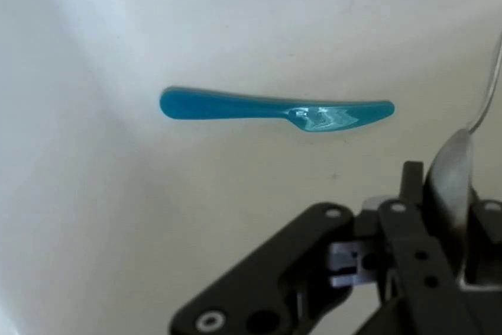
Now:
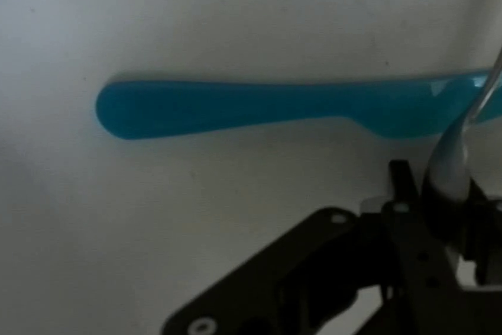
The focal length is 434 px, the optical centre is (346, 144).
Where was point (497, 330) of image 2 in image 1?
on the gripper
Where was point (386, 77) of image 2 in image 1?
[307, 101]
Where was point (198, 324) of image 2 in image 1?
on the gripper
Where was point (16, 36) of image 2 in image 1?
[124, 63]
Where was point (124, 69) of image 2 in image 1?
[175, 83]
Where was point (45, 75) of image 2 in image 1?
[136, 83]
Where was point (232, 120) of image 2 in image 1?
[228, 114]
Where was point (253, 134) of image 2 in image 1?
[238, 121]
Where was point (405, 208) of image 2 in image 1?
on the gripper
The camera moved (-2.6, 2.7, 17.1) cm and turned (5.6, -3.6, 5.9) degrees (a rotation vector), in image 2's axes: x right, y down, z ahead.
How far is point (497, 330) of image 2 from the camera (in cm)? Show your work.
In image 1: it moves with the camera, so can't triangulate
Depth ~ 8.4 cm
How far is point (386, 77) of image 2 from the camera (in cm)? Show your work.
In image 1: (307, 101)
Lens distortion: small
Without the rotation = (307, 101) rotated by (-5.6, 3.6, -5.9) degrees = (332, 146)
Parallax in y = 146 - 77 = 69 px
Pixels from centre = 146 - 144 = 2 px
Depth = (focal length * move down - pixels from centre * move ahead) / parallax = (434 * 2.7 - 2 * 17.1) / 69 = (1171.8 - 34.2) / 69 = 1137.6 / 69 = 16.5 cm
